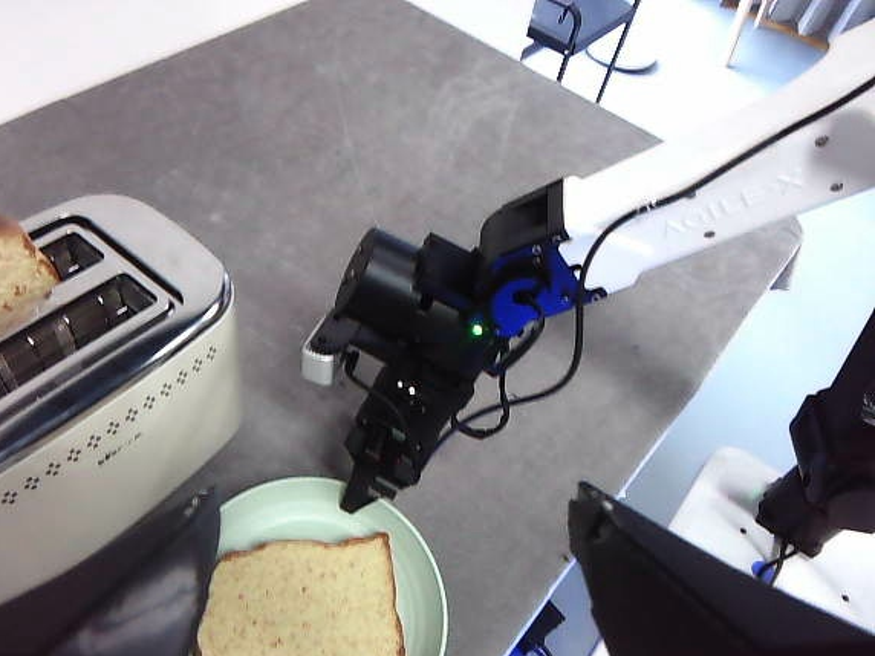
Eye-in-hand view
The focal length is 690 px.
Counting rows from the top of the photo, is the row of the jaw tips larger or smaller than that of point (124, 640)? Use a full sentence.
The row number is smaller for the jaw tips.

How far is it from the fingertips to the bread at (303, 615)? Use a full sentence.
The distance separating the bread at (303, 615) from the fingertips is 15.8 inches.

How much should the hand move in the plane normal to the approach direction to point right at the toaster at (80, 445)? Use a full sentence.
In the gripper frame, pointing the fingers straight at the toaster at (80, 445) calls for a shift of 7.2 inches to the left and 4.4 inches down.

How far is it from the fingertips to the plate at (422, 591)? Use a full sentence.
The distance separating the plate at (422, 591) from the fingertips is 16.2 inches.

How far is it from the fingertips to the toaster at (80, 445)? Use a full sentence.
The distance separating the toaster at (80, 445) from the fingertips is 13.0 inches.

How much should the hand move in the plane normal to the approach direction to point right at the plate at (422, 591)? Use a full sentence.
To center the plate at (422, 591) on the tool axis, the gripper moves 0.8 inches to the right and 10.5 inches down.

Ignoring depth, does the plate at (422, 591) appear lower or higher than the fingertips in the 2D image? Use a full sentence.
The plate at (422, 591) is lower in the 2D image.

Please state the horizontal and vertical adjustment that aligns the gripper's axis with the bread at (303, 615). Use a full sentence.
To center the bread at (303, 615) on the tool axis, the gripper moves 2.6 inches to the left and 10.6 inches down.

